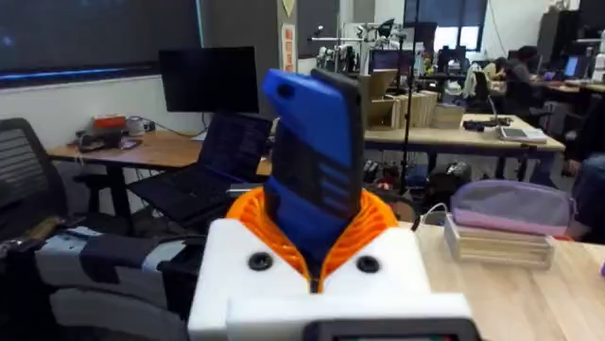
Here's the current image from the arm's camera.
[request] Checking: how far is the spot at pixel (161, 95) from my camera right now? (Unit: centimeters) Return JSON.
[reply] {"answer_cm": 279.8}
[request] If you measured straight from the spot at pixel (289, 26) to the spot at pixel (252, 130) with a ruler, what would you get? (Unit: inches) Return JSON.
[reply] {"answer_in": 93.6}
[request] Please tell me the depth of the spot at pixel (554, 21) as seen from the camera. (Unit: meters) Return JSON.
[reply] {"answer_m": 5.105}
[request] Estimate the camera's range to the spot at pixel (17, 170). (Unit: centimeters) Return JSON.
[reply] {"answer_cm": 163.9}
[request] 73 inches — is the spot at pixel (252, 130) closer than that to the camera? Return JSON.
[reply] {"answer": true}
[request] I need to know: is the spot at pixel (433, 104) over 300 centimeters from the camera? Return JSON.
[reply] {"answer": false}
